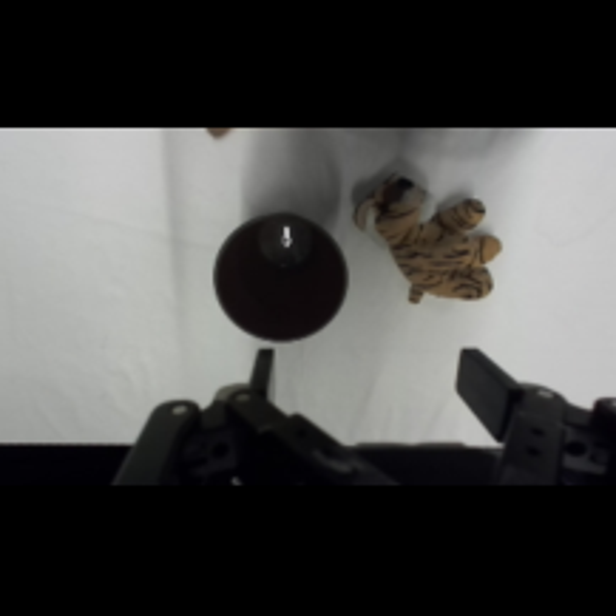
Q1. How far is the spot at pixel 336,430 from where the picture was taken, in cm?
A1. 45.5 cm.

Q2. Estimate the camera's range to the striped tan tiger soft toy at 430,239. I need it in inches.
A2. 12.6 in.

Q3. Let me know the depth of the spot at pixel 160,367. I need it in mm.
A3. 415 mm.

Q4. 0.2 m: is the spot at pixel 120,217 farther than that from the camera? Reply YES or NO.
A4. YES.

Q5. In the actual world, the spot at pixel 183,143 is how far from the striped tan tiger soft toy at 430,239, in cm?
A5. 24.7 cm.

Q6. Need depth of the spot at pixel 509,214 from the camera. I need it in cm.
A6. 35.1 cm.

